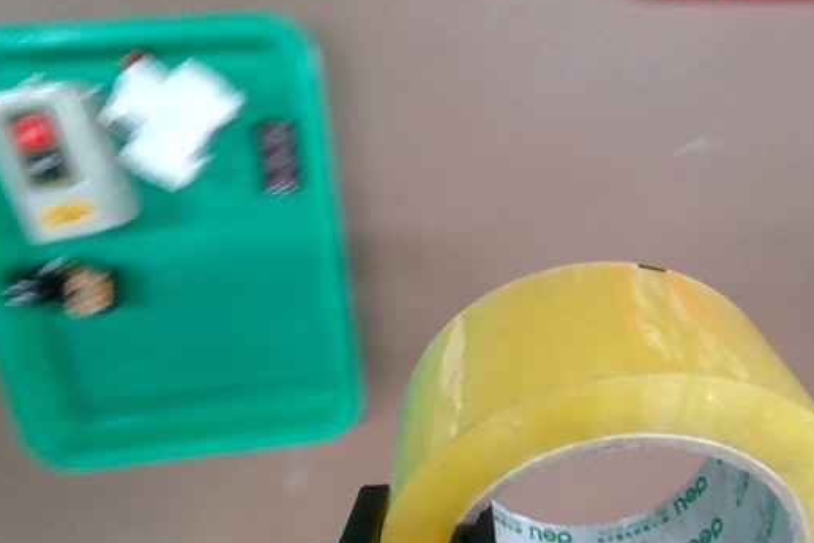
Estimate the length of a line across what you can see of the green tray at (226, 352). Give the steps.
True size ≈ 33.2 cm
Edges: (123, 22), (176, 457)
Size in the image = √((176 - 123)² + (457 - 22)²) = 438 px
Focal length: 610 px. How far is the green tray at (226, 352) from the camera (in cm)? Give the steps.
Distance = focal length × true size / size in the image = 610 × 33.2 / 438 = 46.2 cm
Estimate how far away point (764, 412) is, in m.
0.114
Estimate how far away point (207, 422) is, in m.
0.516
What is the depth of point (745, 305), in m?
0.561
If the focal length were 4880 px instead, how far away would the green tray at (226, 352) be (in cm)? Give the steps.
Distance = focal length × true size / size in the image = 4880 × 33.2 / 438 = 369.9 cm
